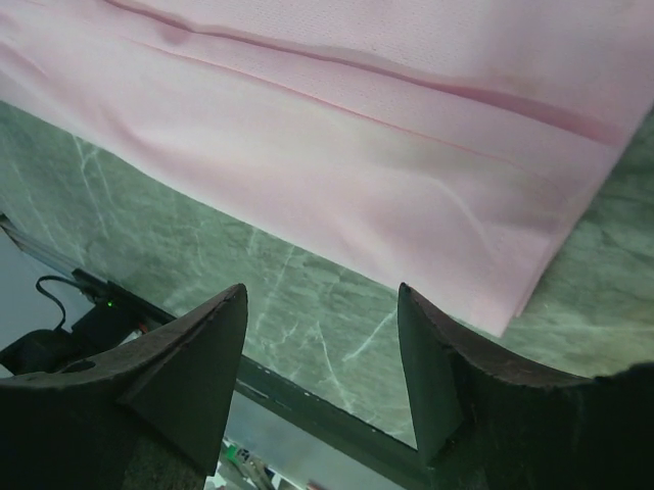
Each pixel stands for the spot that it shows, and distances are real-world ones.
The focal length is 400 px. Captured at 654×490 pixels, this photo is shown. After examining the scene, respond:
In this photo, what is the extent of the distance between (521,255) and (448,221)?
34mm

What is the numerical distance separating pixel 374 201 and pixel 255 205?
0.087 m

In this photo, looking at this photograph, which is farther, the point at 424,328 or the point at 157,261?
the point at 157,261

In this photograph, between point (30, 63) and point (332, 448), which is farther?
point (332, 448)

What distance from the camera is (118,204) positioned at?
1.187ft

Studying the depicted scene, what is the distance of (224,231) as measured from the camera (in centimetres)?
29.2

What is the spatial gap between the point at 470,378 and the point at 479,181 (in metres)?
0.109

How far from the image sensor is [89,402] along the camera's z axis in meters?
0.055

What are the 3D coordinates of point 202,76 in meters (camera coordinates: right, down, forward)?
(-0.066, -0.084, 0.200)

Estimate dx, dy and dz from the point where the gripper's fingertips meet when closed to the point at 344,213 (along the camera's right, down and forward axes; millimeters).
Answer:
(10, -34, 64)

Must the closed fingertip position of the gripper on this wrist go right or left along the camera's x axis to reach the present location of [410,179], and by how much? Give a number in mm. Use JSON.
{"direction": "right", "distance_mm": 38}

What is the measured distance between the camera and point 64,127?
0.938ft

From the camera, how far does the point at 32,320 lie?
76.0 cm

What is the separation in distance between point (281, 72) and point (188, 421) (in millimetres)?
142

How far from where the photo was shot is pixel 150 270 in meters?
0.432

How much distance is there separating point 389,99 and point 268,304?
0.221 meters

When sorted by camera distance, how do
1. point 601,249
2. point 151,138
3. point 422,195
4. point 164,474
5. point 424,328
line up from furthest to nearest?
point 151,138 → point 422,195 → point 601,249 → point 424,328 → point 164,474

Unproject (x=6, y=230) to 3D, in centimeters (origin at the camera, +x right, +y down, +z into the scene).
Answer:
(-55.2, -2.2, 66.7)

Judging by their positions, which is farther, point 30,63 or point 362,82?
point 30,63

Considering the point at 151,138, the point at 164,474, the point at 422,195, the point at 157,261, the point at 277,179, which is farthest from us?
the point at 157,261

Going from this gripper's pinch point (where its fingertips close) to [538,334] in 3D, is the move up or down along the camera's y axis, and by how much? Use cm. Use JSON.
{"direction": "down", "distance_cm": 2.7}

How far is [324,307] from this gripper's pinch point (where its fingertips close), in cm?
14.3

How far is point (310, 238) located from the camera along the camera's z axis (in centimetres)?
24.3

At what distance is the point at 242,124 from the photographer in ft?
0.684

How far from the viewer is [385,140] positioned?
17.0 cm

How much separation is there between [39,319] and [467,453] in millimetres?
929

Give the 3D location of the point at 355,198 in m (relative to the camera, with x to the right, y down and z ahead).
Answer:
(0.010, -0.022, 0.202)
